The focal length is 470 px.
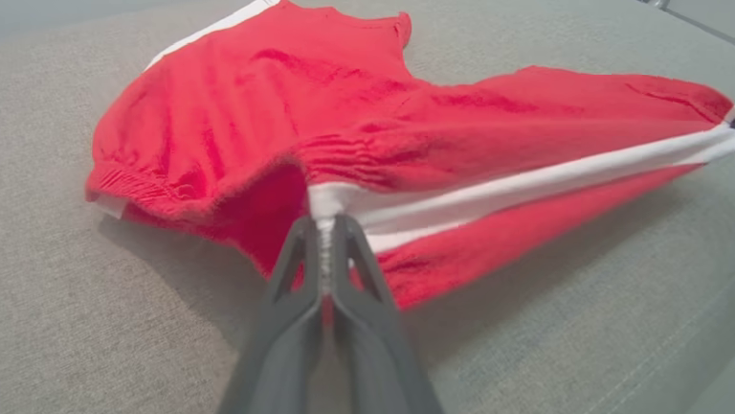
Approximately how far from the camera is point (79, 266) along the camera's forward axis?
209 mm

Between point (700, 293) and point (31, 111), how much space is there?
1.348 feet

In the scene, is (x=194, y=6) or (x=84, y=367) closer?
(x=84, y=367)

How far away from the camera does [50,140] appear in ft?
0.86

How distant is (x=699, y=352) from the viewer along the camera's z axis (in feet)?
0.85

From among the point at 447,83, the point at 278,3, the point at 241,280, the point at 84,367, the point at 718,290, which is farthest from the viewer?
the point at 278,3

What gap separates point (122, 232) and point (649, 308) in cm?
27.4

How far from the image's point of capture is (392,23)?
1.298ft

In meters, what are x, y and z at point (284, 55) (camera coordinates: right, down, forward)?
(-0.060, -0.109, 0.332)

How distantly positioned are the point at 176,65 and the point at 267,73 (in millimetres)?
60

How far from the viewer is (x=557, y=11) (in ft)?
1.61

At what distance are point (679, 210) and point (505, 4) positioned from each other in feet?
0.93

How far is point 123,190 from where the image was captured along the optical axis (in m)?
0.21

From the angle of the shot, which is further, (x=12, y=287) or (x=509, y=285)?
(x=509, y=285)

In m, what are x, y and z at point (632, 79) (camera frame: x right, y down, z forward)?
(0.166, -0.081, 0.305)

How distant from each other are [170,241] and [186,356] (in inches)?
2.33

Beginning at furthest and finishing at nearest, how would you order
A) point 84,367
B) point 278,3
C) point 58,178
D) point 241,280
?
point 278,3 → point 58,178 → point 241,280 → point 84,367

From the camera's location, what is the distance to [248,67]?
1.034 ft

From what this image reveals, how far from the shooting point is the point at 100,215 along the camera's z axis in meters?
0.23

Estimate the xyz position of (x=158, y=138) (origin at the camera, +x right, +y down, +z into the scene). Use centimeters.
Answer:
(-11.2, -3.7, 24.5)

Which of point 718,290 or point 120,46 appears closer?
point 718,290

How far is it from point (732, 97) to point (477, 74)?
229 millimetres

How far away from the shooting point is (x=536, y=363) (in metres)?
0.23
